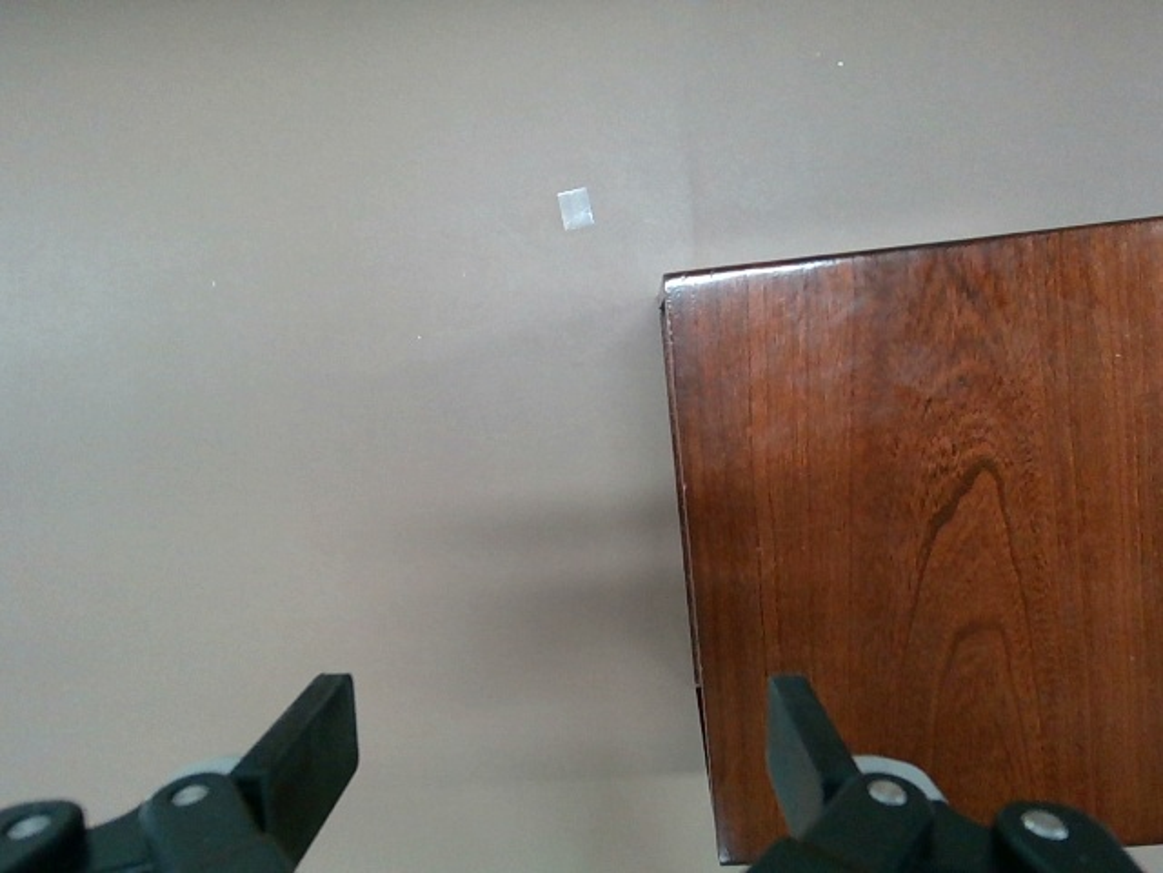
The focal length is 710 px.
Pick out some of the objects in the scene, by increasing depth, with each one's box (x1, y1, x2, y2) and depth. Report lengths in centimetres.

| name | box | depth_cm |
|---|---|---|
| brown wooden box | [663, 220, 1163, 862] | 37.1 |
| small white square sticker | [558, 187, 594, 231] | 56.6 |

